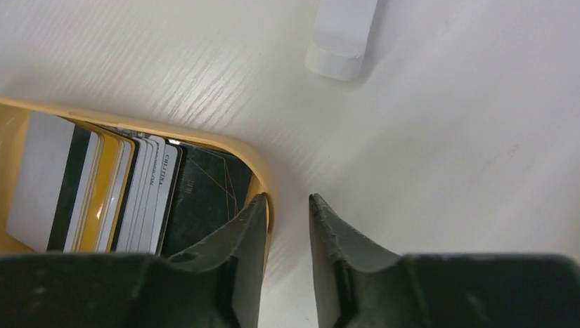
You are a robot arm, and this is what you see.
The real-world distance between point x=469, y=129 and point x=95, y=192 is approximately 223mm.
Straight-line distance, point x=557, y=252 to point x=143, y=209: 251mm.
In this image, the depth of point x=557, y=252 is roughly 184mm.
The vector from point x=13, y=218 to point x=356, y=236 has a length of 221mm.
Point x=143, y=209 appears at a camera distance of 176mm.
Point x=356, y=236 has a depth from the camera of 92mm.
